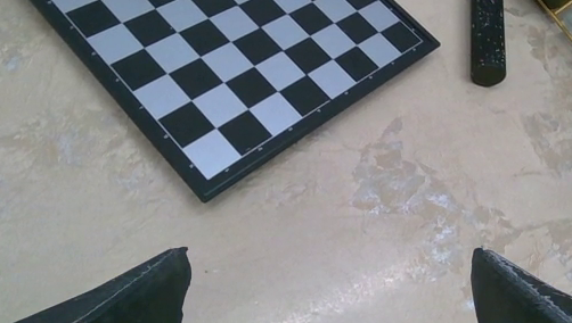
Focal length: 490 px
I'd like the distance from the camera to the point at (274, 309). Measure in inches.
15.5
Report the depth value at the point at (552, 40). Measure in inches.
23.5
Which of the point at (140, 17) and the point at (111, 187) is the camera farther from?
point at (140, 17)
